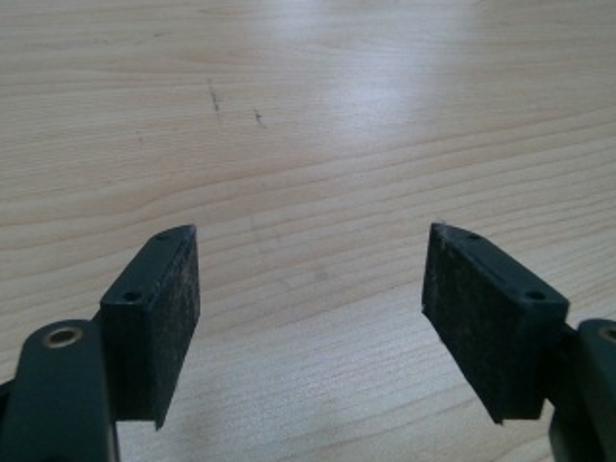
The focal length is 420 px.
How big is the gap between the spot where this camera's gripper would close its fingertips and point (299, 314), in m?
0.055

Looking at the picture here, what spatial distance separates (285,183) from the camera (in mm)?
201

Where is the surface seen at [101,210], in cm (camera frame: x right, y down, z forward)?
(-9.1, -0.9, 17.5)

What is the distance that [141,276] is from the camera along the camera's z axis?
75 mm

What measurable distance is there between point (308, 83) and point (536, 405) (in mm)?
215

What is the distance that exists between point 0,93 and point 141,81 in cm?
7.4

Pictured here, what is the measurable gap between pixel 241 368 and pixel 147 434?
0.120ft

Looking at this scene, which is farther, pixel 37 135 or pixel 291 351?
pixel 37 135

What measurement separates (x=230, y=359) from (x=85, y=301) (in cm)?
5.9

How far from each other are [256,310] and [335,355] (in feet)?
0.111

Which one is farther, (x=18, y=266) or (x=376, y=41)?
(x=376, y=41)

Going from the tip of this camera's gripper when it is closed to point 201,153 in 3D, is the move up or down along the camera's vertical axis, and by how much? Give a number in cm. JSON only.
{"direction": "up", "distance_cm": 4.6}

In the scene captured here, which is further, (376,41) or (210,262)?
(376,41)

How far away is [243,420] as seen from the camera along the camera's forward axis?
136mm

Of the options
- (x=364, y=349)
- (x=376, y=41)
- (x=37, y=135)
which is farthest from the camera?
(x=376, y=41)

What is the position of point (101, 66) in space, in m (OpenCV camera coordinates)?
(-0.121, -0.096, 0.233)

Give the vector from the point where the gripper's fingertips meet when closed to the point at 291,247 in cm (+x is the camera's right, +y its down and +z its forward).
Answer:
(-0.6, 0.0, 6.6)

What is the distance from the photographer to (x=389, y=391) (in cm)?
15.1

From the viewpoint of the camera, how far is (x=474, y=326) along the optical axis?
8.4 cm

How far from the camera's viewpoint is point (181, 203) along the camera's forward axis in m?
0.185

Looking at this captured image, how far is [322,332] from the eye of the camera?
160mm

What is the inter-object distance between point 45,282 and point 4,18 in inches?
8.01

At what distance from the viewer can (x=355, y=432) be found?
14.1 cm

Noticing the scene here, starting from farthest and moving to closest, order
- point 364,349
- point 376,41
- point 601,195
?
point 376,41, point 601,195, point 364,349

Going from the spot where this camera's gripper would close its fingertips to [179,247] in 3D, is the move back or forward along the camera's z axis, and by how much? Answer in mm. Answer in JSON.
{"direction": "back", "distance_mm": 26}

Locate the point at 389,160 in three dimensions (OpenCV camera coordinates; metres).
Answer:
(0.042, -0.037, 0.222)

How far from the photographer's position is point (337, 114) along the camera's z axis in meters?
0.238
